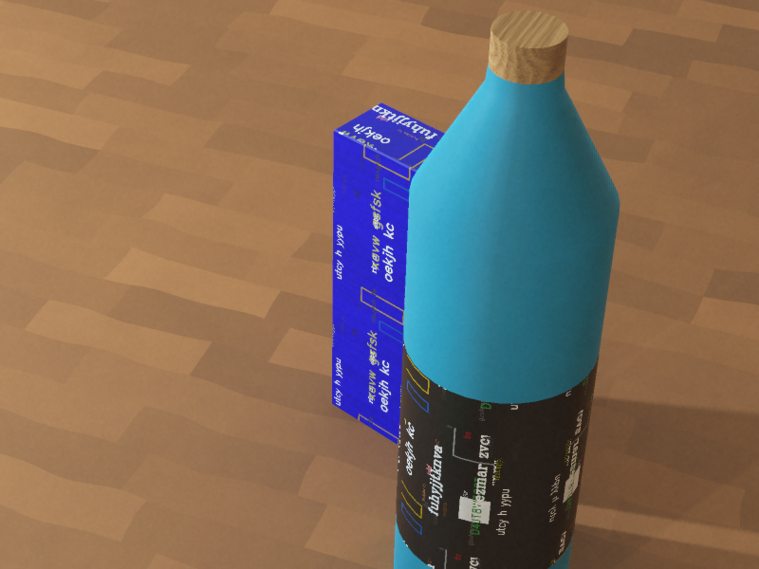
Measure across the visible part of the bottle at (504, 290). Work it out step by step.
Physical size ≈ 8.6 cm
Endpoints: (405, 287), (607, 295)
Size in the image = √((607 − 405)² + (295 − 287)²) = 202 px
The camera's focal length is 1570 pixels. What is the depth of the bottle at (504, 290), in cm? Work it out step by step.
Depth = focal length × physical size ÷ size in the image = 1570 × 8.6 ÷ 202 = 66.8 cm
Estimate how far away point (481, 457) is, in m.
0.691
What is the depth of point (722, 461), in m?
0.867
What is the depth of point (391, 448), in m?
0.869
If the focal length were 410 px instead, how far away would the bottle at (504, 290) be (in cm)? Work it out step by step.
Depth = focal length × physical size ÷ size in the image = 410 × 8.6 ÷ 202 = 17.5 cm
